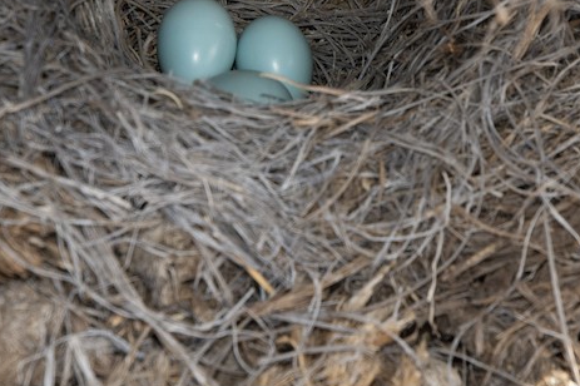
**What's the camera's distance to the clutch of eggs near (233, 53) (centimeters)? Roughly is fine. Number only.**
36

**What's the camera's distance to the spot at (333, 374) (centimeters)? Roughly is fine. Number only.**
31

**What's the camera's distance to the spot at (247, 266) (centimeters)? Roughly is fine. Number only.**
31

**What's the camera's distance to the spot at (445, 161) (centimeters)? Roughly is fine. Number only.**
33

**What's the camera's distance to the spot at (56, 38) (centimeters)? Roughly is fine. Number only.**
33

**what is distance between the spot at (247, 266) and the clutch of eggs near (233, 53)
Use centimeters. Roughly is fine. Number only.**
6

